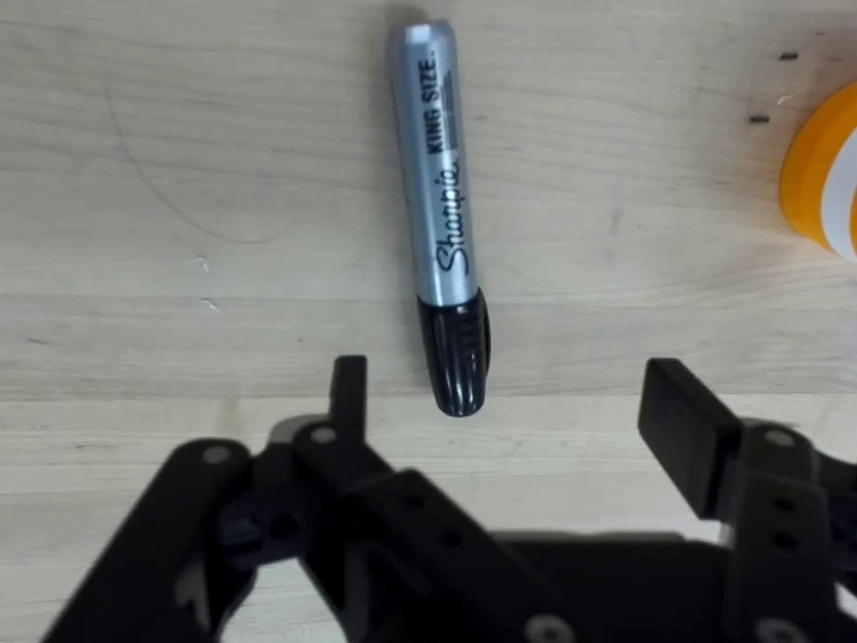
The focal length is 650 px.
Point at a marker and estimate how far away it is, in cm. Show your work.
Pixel: (437, 188)
Endpoints: (409, 223), (469, 216)
Size in pixels = √((469 - 409)² + (223 - 216)²) = 60 px
Actual size ≈ 2.0 cm
Depth = focal length × actual size / size in pixels = 650 × 2.0 / 60 = 21.7 cm
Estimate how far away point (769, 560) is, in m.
0.08
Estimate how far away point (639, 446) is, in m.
0.30
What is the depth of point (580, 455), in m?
0.29
